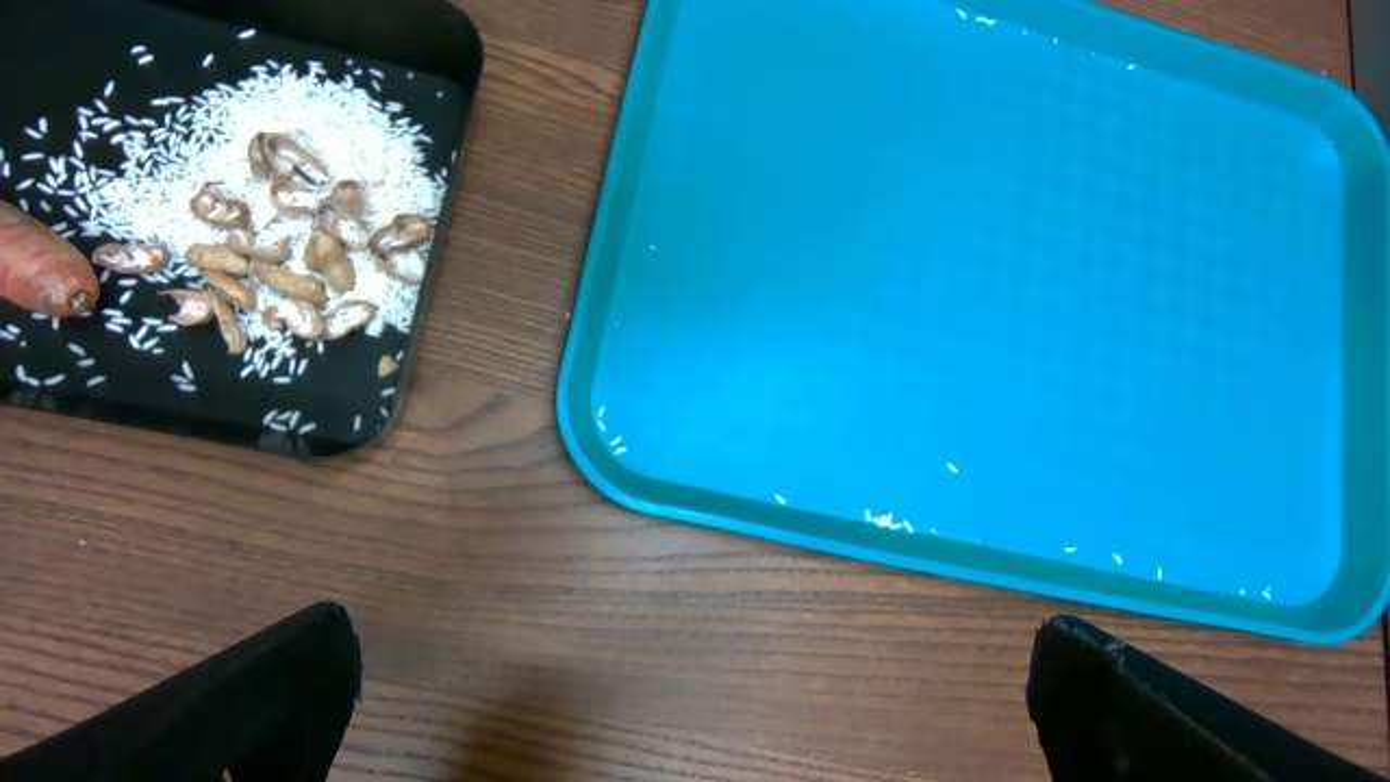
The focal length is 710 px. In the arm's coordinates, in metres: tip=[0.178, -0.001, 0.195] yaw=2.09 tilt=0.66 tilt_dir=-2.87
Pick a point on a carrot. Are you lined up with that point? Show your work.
Carrot: pixel (40, 261)
Where the gripper would land if lowered straight down: (601, 558)
Offset right in the image ≈ -0.203 m
Offset up in the image ≈ 0.103 m
Image right, in the arm's axes = (cos(yaw), sin(yaw)) = (cos(2.09), sin(2.09)) = (-0.496, 0.868)
Image up, in the arm's axes = (-sin(yaw), cos(yaw)) = (-0.868, -0.496)
Move = offset right · image right + offset up · image up = -0.203 · (-0.496, 0.868) + 0.103 · (-0.868, -0.496) = (0.011, -0.227) m
Goal = tip + move = (0.178, -0.001) + (0.011, -0.227) = (0.189, -0.228) m
Distance to move = √(0.011² + (-0.227)²) = 0.227 m
Lined up (within 0.02 m)? 0.227 ≥ 0.02, so no
